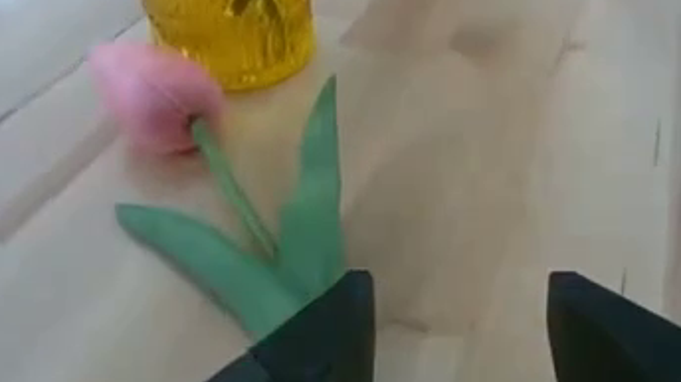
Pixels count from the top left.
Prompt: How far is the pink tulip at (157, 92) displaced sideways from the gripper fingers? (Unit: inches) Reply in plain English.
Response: Probably 3.4 inches to the left.

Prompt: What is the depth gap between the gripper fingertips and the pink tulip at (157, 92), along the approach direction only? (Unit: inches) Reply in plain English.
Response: About 3.9 inches along the axis.

